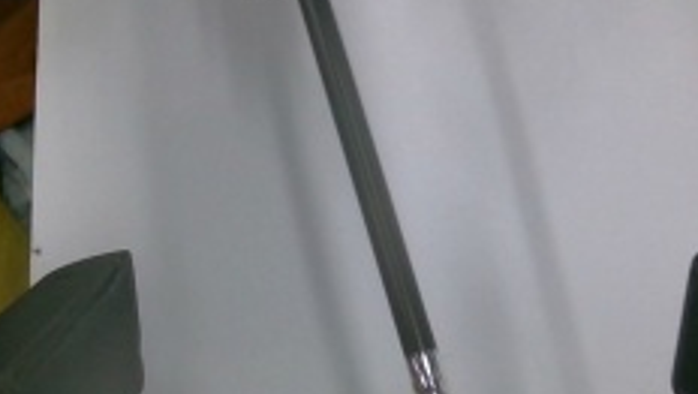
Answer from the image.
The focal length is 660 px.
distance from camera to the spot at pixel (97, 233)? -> 19.4cm
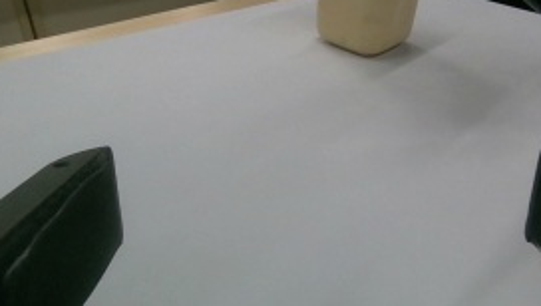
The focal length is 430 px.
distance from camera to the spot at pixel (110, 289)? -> 20.7cm
